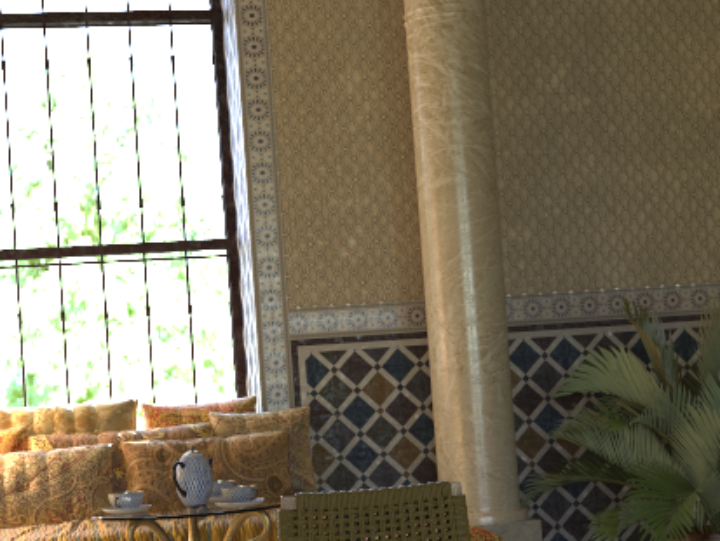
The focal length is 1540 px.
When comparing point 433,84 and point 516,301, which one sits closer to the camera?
point 433,84

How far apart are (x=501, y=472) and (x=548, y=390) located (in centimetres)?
125

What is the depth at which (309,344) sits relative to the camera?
37.8ft

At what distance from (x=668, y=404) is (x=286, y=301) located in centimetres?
298

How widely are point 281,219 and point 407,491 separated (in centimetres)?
666

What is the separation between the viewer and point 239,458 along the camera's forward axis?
1059 centimetres

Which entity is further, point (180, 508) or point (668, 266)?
point (668, 266)

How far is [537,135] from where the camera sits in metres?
12.0

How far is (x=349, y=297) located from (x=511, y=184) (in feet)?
5.09

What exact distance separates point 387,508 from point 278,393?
646 centimetres

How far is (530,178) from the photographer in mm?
11953

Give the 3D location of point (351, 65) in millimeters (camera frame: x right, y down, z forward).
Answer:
(-63, -1546, 11782)

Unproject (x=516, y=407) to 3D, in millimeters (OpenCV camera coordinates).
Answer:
(1204, 1050, 11767)

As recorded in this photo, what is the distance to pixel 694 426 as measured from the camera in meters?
10.1

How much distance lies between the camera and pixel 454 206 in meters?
10.9

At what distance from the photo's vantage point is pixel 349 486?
11.5m

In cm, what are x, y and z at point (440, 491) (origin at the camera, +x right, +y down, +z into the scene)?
(27, 73, 508)

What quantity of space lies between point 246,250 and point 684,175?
3494 millimetres

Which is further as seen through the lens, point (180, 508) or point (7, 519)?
point (7, 519)

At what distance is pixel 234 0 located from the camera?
11667mm

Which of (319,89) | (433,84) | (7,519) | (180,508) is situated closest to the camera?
(180,508)

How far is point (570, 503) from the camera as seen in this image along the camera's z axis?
11785 mm

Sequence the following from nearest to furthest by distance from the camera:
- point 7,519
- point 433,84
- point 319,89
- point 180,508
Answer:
point 180,508 < point 7,519 < point 433,84 < point 319,89
